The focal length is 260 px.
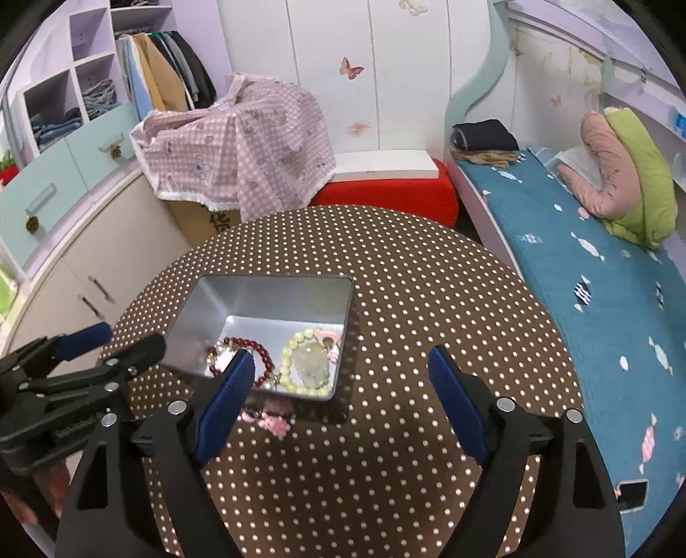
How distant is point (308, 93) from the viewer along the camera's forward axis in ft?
3.448

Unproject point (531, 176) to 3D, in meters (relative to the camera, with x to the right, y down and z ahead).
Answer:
(0.967, -0.549, 0.991)

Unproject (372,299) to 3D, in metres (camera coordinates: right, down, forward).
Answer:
(0.034, 0.014, 0.270)

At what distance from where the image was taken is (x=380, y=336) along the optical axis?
24.0cm

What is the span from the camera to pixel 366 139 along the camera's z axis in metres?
1.356

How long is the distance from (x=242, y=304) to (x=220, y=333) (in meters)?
0.044

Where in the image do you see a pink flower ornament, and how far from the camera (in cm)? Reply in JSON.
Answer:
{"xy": [269, 419], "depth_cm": 19.1}

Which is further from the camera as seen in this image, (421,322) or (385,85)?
(385,85)

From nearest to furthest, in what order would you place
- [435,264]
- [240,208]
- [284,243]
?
[435,264] → [284,243] → [240,208]

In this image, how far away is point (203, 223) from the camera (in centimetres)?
96.5

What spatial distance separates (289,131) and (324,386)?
3.381 feet

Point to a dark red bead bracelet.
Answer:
(257, 346)

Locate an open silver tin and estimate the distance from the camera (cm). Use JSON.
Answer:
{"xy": [265, 301], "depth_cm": 24.2}

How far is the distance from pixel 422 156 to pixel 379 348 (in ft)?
4.483

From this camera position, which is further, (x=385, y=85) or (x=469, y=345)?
(x=385, y=85)

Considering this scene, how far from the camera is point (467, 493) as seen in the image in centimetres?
13.3

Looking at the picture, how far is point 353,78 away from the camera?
1.086m

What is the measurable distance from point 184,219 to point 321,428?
106.7cm

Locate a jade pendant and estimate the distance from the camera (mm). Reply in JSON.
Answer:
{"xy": [306, 361], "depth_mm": 223}

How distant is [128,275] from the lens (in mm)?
723

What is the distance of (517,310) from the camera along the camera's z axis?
0.759ft
